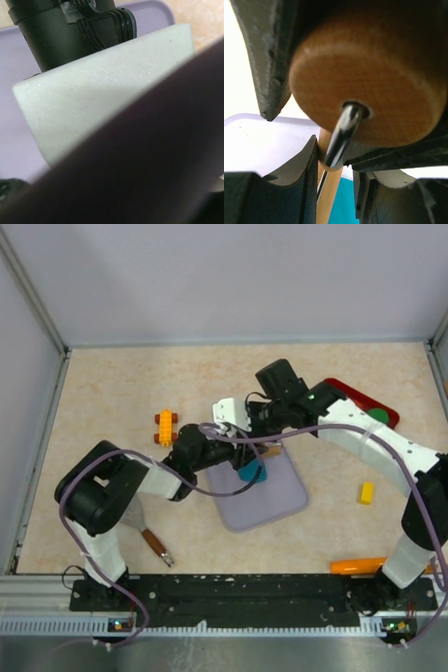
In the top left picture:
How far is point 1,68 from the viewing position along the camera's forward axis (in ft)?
0.864

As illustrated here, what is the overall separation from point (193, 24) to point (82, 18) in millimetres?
263

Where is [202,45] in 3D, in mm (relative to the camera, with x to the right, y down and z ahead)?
(151, -112, 317)

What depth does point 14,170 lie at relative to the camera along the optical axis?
293mm

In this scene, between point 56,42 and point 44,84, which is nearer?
point 44,84

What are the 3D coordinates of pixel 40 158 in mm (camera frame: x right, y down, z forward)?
(-98, 65, 299)

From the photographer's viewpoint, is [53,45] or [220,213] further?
[53,45]

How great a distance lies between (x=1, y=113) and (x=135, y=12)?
0.725 ft

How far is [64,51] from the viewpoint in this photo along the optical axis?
108 mm

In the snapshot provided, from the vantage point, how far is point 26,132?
0.943ft

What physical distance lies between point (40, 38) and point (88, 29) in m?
0.024

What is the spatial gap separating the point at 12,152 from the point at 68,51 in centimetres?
22.6

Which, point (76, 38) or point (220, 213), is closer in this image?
point (220, 213)

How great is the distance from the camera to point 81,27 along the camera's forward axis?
0.106 m

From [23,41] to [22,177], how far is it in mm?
179

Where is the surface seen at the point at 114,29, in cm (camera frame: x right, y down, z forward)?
(0.2, -4.5, 11.2)

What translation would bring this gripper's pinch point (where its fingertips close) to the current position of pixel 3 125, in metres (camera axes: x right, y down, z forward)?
(-0.155, -0.004, 0.131)

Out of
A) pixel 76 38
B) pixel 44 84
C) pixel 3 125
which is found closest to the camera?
pixel 44 84

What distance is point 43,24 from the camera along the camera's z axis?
106mm

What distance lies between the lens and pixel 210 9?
1.001 feet

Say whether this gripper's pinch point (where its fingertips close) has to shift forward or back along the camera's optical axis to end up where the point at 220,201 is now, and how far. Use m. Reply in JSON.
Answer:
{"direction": "back", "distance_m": 0.118}

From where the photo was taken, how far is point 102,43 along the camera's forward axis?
110 mm

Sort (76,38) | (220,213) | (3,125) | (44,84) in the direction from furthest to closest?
(3,125)
(76,38)
(44,84)
(220,213)

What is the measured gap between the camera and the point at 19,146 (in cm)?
28.8

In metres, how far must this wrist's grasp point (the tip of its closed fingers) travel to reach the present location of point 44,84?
0.095
